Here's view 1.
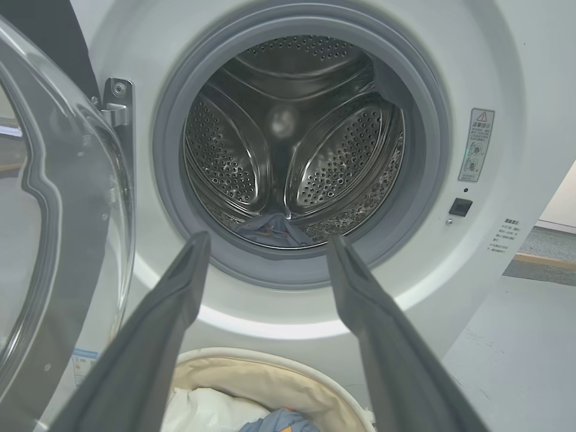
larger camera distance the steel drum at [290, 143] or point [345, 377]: steel drum at [290, 143]
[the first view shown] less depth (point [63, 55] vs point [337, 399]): point [63, 55]
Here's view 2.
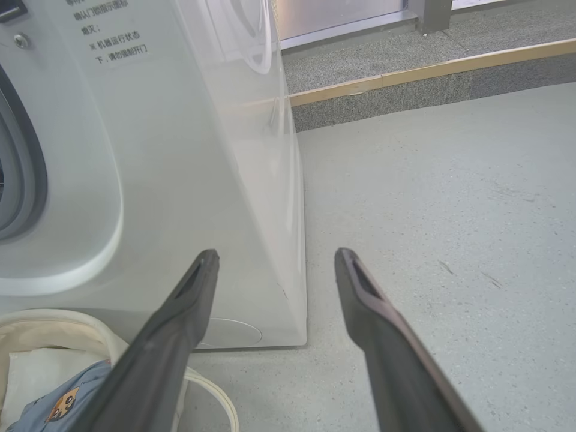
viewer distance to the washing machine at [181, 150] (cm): 18.5
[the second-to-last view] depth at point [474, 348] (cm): 85.2
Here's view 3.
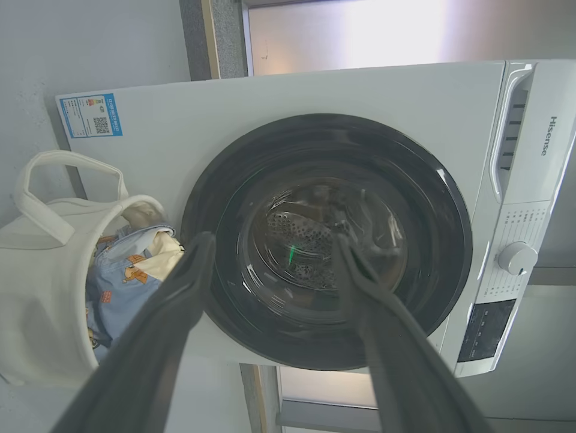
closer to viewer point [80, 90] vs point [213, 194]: point [213, 194]
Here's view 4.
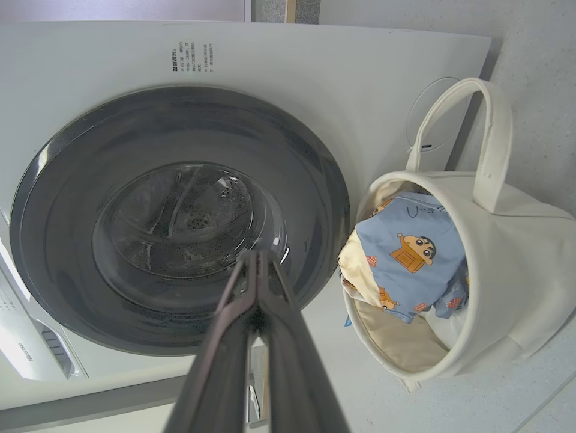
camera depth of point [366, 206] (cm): 48.4
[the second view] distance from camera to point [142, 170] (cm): 19.7
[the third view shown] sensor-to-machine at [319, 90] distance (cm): 43.6
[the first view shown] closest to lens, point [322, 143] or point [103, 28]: point [103, 28]
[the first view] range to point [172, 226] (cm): 35.7
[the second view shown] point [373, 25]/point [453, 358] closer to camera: point [453, 358]
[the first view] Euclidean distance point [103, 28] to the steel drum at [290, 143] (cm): 44.4
